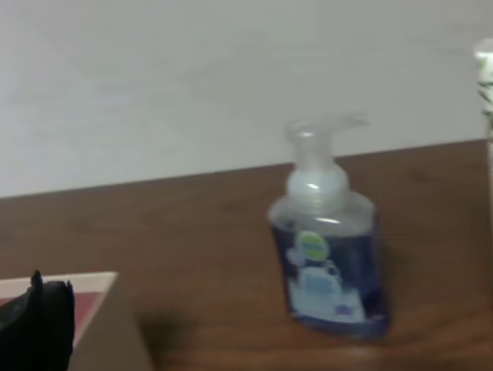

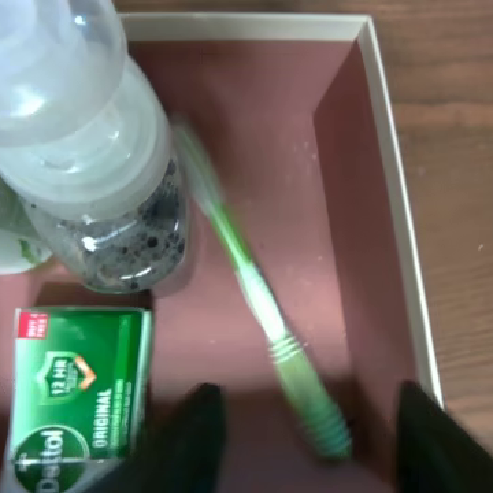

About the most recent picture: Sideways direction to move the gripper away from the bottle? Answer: Right
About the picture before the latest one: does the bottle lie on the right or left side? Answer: Right
